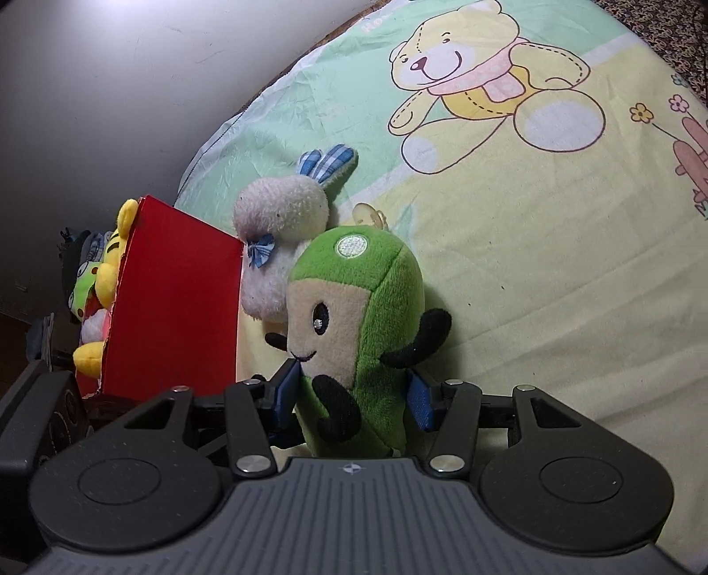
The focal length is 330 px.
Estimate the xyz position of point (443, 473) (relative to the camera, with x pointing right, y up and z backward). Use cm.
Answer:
(1.8, -3.7, -5.7)

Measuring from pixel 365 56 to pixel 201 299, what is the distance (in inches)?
13.61

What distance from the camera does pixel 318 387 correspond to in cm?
12.1

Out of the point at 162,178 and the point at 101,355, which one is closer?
the point at 101,355

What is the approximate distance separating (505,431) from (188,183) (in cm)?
70.1

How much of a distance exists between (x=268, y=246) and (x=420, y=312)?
147 mm

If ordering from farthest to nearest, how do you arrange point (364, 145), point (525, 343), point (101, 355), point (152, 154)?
point (152, 154) → point (364, 145) → point (101, 355) → point (525, 343)

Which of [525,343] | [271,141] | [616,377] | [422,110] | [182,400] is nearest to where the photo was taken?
[182,400]

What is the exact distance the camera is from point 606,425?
0.11 m

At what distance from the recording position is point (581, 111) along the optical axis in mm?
158

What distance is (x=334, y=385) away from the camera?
119 mm

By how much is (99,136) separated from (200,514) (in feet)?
2.96

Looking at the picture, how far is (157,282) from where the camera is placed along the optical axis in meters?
0.26

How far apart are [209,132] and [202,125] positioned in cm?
2.7

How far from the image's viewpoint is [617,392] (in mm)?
114

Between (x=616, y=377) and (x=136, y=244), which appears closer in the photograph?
(x=616, y=377)

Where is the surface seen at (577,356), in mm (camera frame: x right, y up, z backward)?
(111, -34, -134)

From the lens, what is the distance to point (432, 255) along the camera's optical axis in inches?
8.17

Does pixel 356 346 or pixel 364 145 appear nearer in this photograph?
pixel 356 346

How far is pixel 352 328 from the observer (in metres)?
0.13

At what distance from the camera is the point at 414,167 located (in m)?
0.24

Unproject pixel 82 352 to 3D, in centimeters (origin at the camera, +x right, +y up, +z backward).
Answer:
(-22.6, -5.4, -20.3)

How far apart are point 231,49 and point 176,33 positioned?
119mm
